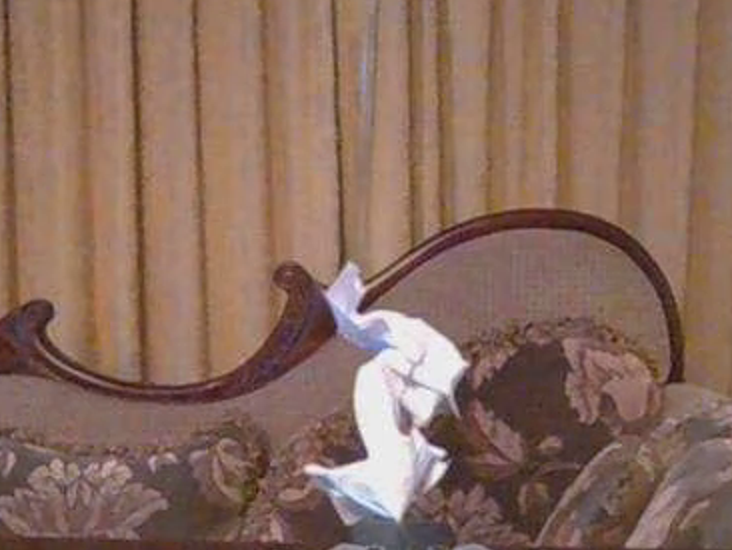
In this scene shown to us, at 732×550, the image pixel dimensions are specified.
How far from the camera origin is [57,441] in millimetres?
1470

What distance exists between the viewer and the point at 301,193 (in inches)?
84.00

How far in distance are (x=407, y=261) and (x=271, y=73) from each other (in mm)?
790

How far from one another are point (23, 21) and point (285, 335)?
1.224 meters

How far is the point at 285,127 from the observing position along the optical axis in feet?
7.048

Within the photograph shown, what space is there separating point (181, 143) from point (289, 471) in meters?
1.135

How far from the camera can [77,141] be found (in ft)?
7.134

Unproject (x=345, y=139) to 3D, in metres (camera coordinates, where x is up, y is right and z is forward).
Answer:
(0.360, -0.057, 2.146)

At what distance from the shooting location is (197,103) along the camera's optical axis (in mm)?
2164

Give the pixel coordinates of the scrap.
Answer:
[387, 399]

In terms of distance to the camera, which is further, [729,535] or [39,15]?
[39,15]

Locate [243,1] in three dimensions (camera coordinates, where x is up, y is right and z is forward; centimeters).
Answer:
(72.4, -32.8, 215.3)

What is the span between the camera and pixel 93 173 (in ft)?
7.159

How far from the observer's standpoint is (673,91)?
7.028 feet

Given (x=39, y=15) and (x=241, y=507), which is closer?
(x=241, y=507)

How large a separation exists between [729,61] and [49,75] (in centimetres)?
182.4

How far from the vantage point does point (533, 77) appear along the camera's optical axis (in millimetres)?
2159

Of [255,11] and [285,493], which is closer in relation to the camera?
[285,493]
